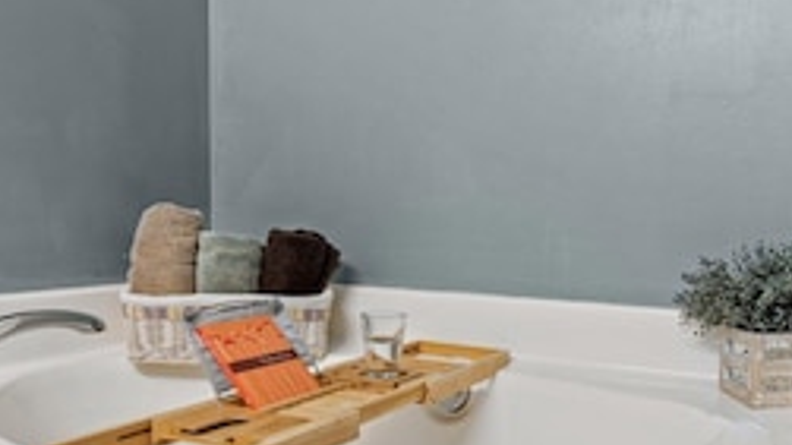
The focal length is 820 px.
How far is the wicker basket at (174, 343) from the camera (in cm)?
123.0
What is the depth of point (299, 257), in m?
1.29
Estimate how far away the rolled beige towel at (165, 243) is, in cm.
126.8
